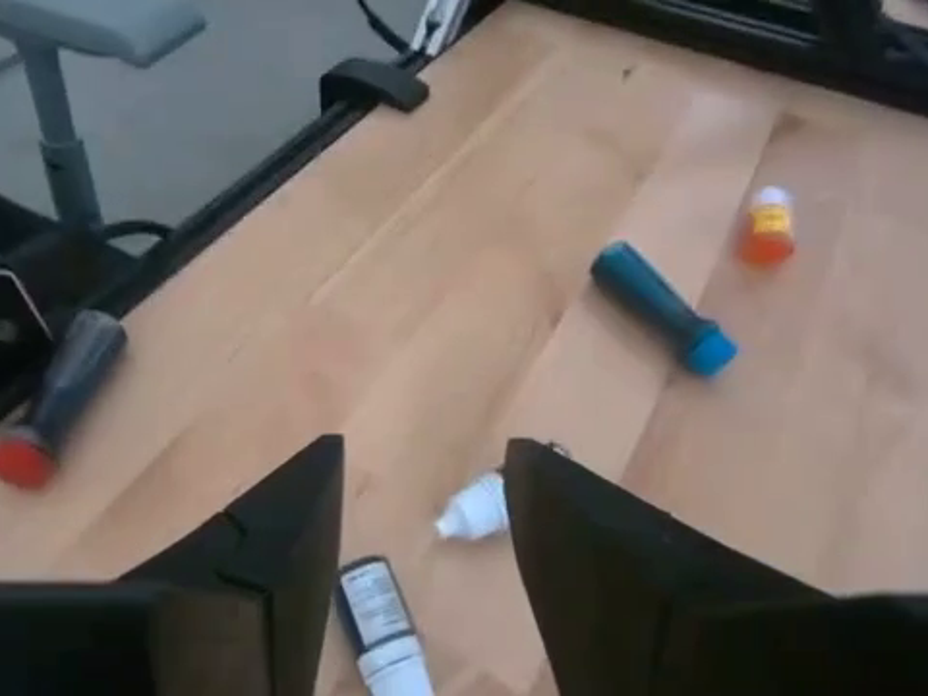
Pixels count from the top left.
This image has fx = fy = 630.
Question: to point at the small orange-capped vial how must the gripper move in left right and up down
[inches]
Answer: 6.4 in right and 0.4 in up

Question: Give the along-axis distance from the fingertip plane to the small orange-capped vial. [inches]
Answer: About 7.3 in

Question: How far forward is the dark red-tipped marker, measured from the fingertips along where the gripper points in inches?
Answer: About 3.8 in

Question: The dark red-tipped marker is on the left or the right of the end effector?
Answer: Left

